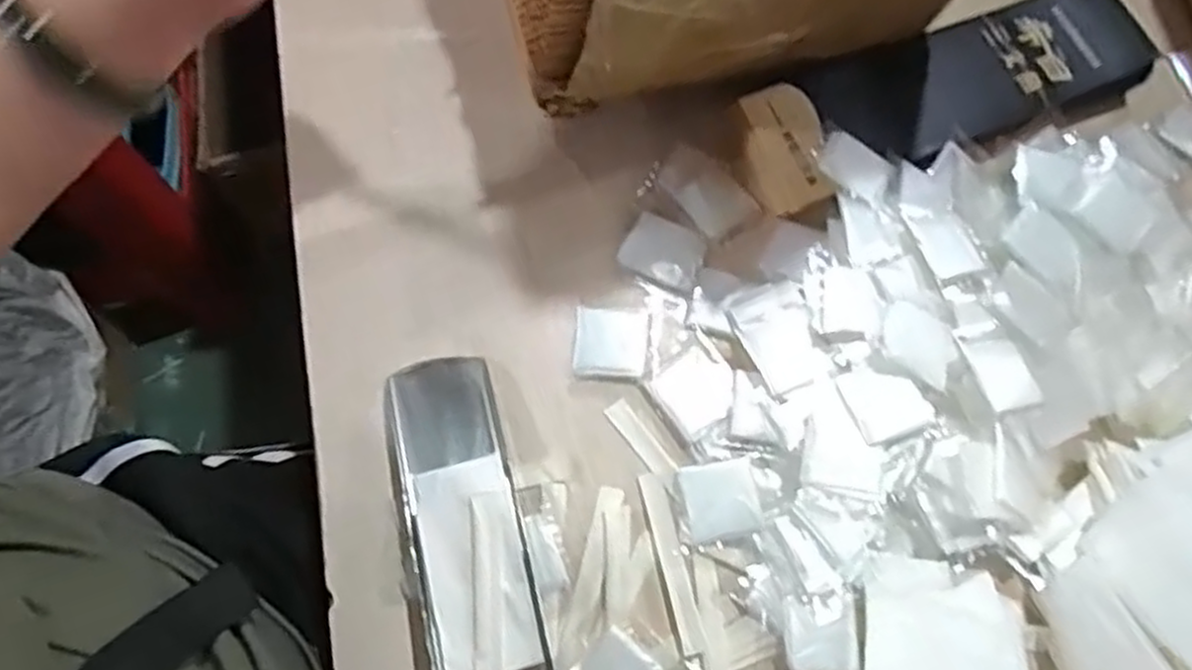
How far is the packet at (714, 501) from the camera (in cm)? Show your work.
Endpoints: (711, 462), (729, 538)
True span: about 4.0 cm
Span in the image = sqrt((729 - 711)^2 + (538 - 462)^2) = 78 px
Focal length: about 770 px
Depth = focal length * true span / span in the image = 770 * 4.0 / 78 = 39.5 cm
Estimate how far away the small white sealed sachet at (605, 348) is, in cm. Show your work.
Endpoints: (573, 344), (648, 344)
True span: about 4.2 cm
Span in the image = 648 - 573 = 75 px
Depth = focal length * true span / span in the image = 770 * 4.2 / 75 = 43.1 cm
